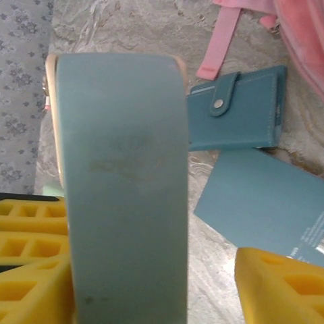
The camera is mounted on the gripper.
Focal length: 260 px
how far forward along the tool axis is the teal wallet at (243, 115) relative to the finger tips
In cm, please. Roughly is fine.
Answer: 16
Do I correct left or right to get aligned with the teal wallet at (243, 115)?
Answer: right
